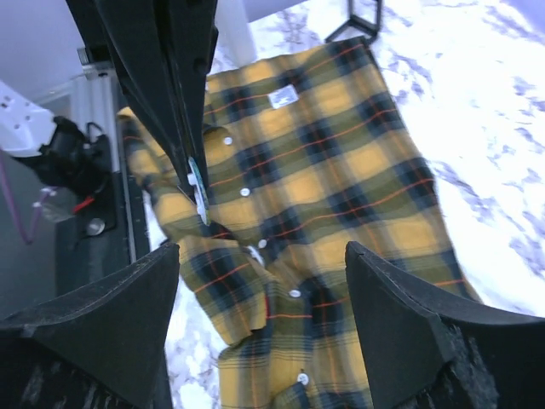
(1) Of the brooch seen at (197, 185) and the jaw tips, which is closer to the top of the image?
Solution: the brooch seen at (197, 185)
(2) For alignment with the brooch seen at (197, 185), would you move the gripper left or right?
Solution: left
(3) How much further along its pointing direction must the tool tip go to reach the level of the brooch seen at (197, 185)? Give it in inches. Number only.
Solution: 2.2
